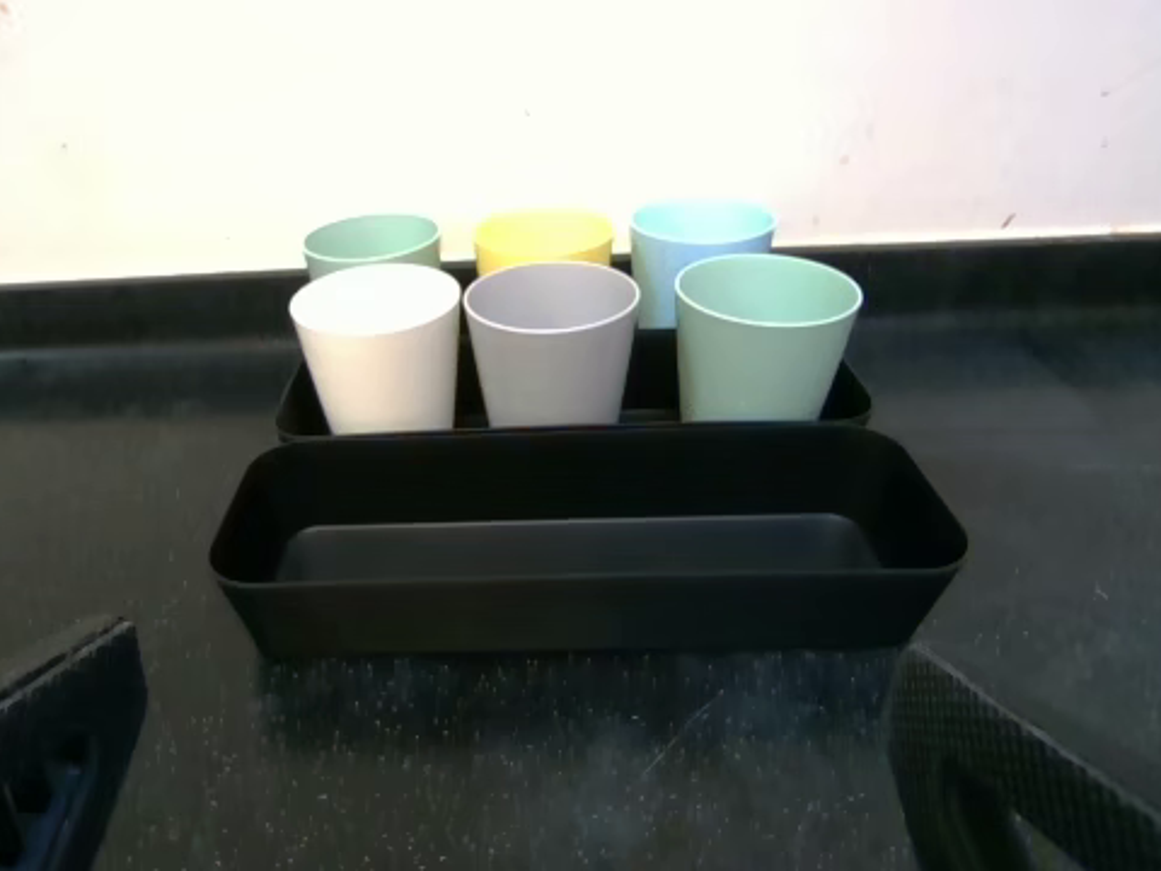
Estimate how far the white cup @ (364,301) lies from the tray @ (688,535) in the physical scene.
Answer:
Roughly 17.9 cm in a straight line.
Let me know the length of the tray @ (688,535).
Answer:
Around 26.5 cm long.
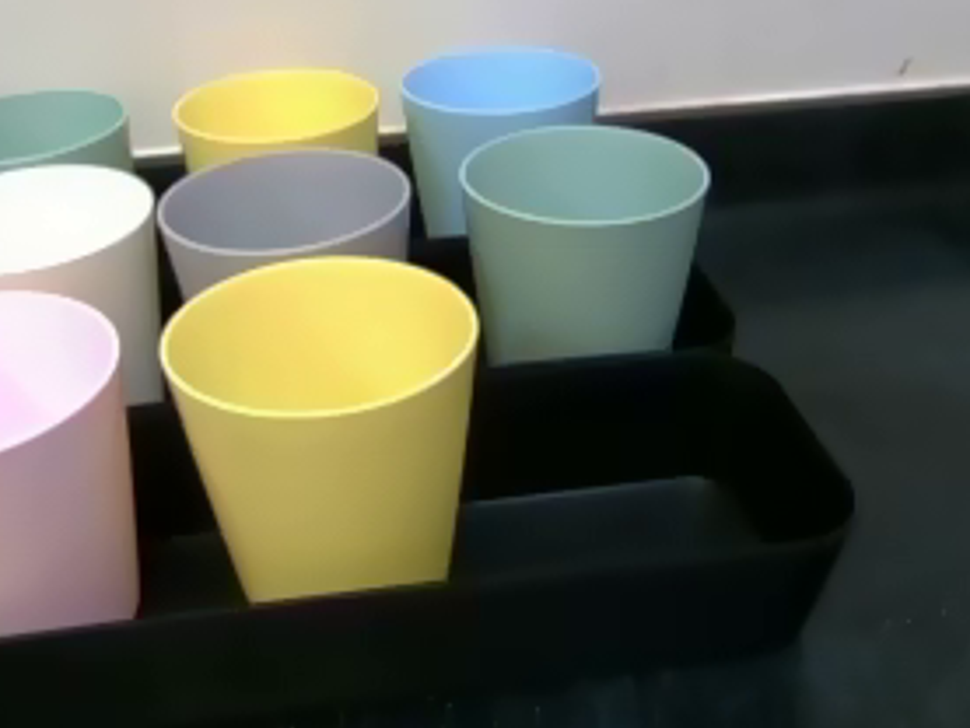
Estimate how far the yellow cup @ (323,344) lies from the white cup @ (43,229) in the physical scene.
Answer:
Roughly 11.5 cm in a straight line.
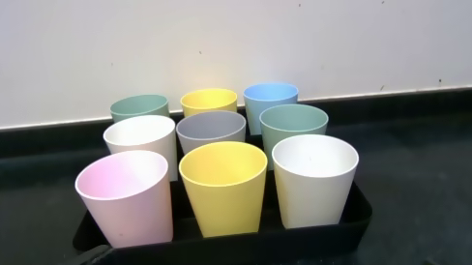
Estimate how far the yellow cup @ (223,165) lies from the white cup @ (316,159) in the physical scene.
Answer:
Roughly 8.9 cm in a straight line.
